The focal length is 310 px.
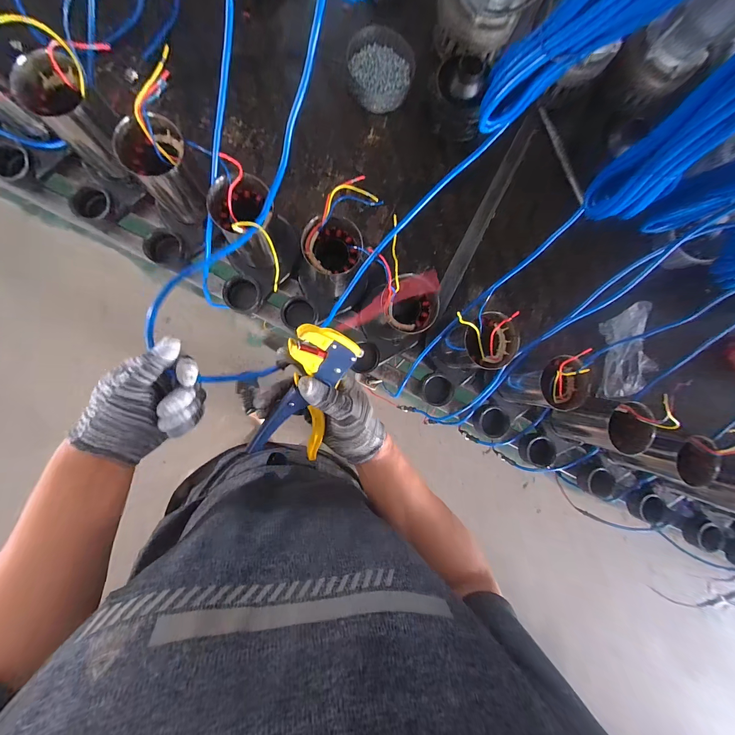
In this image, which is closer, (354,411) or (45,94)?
(354,411)

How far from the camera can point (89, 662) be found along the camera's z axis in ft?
0.588

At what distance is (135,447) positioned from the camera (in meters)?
0.320

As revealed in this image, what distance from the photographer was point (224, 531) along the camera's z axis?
0.281 m

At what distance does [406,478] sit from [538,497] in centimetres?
150.6

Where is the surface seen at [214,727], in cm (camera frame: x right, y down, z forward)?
(-7.4, 17.5, 15.0)

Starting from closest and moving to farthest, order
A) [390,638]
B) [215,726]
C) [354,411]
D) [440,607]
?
[215,726], [390,638], [440,607], [354,411]

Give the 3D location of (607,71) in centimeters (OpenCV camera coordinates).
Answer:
(51.2, -63.3, 66.0)

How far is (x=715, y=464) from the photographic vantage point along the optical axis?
1.759 ft

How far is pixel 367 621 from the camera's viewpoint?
0.211 m

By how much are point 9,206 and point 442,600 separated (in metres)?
2.124

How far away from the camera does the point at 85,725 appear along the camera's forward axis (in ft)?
0.506

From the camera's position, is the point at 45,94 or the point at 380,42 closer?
the point at 45,94

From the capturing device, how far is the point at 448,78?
1.907 feet

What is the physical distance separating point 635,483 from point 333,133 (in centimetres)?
98.4

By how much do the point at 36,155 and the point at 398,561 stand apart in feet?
2.727

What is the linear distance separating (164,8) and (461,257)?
740 millimetres

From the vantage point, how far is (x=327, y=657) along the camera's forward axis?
186 mm

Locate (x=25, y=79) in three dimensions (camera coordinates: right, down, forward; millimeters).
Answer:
(-465, -392, 420)

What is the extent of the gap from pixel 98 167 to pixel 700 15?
1081 millimetres

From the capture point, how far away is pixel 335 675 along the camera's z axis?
6.97 inches

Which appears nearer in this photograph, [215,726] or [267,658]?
[215,726]

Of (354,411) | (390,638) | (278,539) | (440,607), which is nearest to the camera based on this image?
(390,638)
